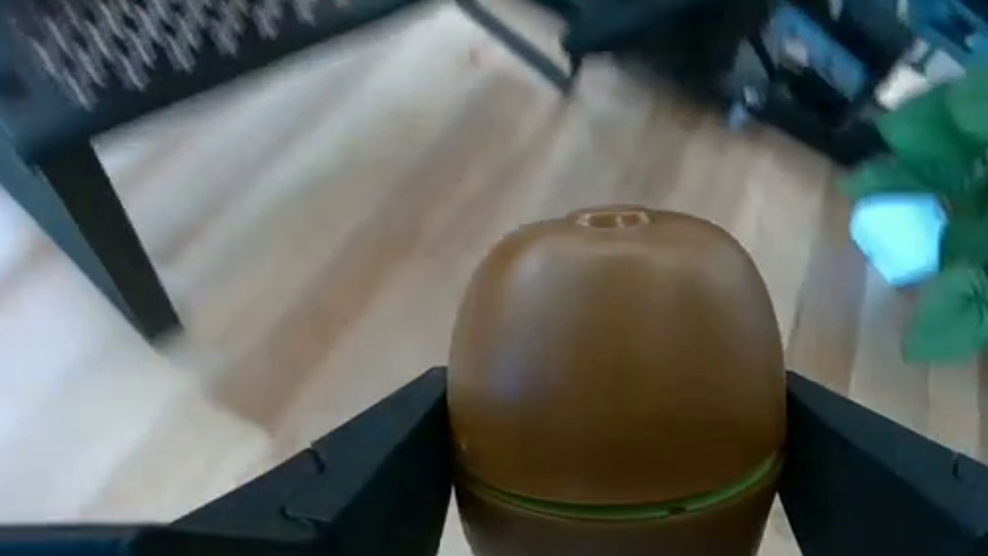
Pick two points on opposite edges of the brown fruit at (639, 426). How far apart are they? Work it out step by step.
Actual size ≈ 4.6 cm
Endpoints: (452, 426), (784, 426)
Size in pixels = 784 - 452 = 332 px
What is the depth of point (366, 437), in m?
0.08
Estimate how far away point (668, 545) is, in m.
0.08
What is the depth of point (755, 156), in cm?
47.9
